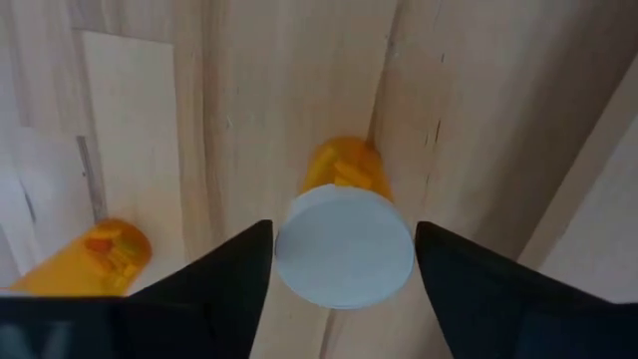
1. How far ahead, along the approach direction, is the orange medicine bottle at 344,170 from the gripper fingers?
The approach depth from the fingertips to the orange medicine bottle at 344,170 is about 35 mm.
